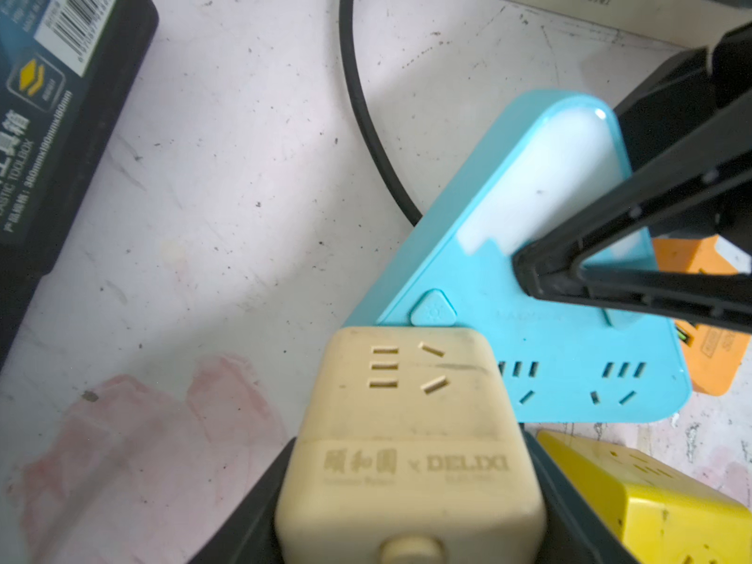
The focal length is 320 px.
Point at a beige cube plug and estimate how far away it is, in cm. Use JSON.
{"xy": [410, 484], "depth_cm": 6.4}
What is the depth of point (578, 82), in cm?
19.8
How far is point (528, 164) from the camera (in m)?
0.09
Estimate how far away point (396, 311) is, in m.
0.11
